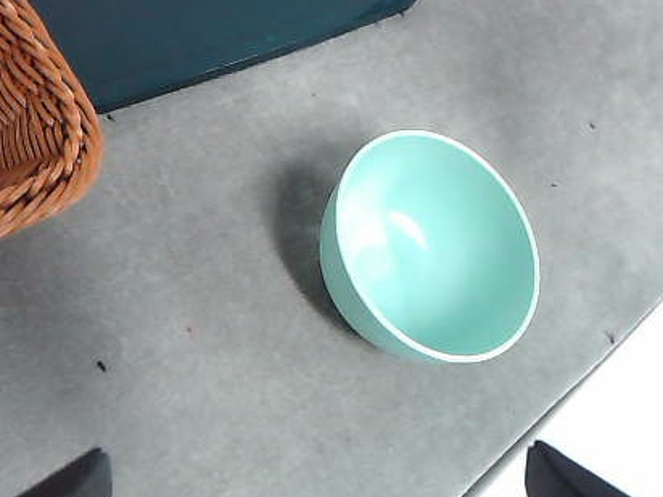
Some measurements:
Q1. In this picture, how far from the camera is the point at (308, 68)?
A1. 16.9 inches

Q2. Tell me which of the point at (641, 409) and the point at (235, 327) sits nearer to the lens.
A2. The point at (235, 327)

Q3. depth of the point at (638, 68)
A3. 23.4 inches

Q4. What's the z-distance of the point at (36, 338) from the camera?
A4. 11.9 inches

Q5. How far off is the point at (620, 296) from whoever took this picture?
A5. 19.3 inches

